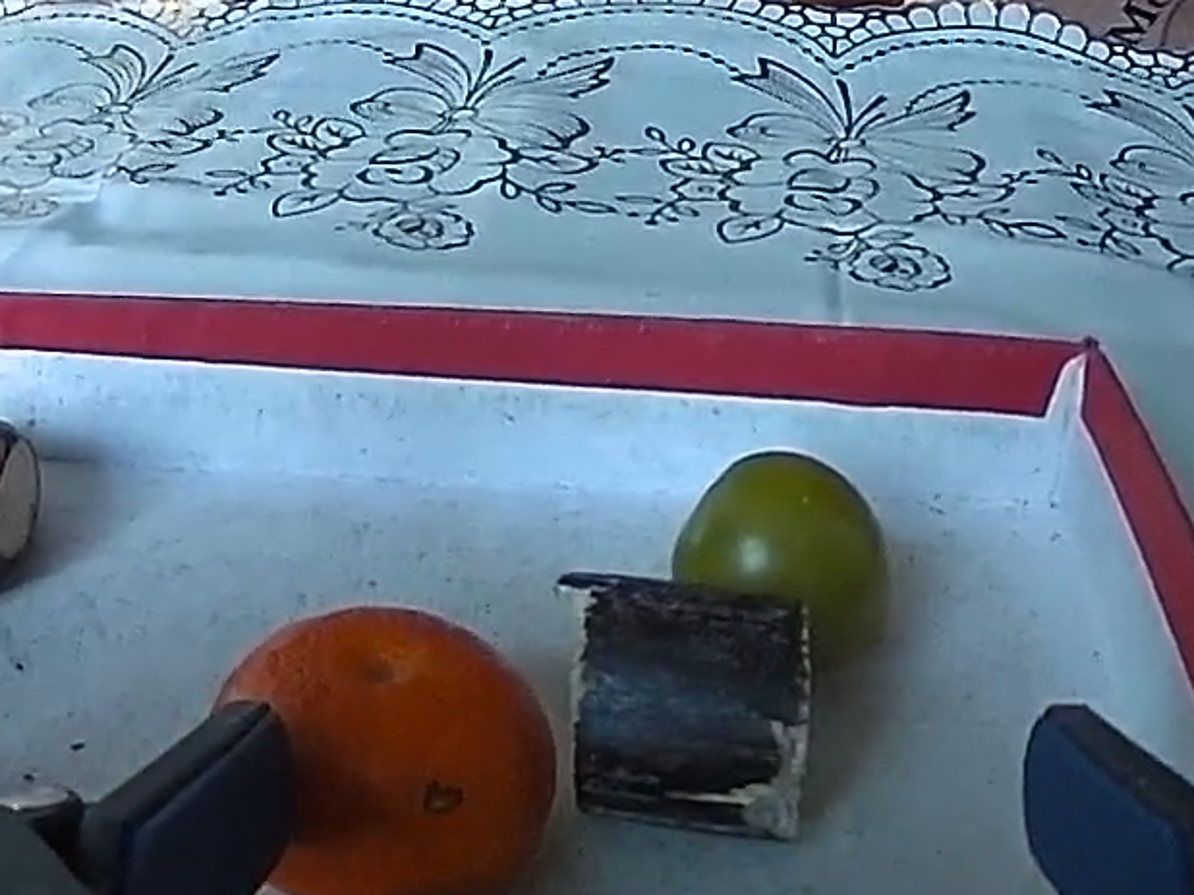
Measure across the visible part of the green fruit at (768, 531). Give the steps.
Real span ≈ 3.1 cm
Endpoints: (701, 495), (883, 594)
Span in pixels = √((883 - 701)² + (594 - 495)²) = 207 px
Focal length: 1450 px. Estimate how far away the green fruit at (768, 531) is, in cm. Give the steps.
Distance = focal length × real span / span in pixels = 1450 × 3.1 / 207 = 21.7 cm
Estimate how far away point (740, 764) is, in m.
0.174
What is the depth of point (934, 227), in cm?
37.7
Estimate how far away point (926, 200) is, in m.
0.395
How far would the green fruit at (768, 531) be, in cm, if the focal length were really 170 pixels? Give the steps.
Distance = focal length × real span / span in pixels = 170 × 3.1 / 207 = 2.5 cm
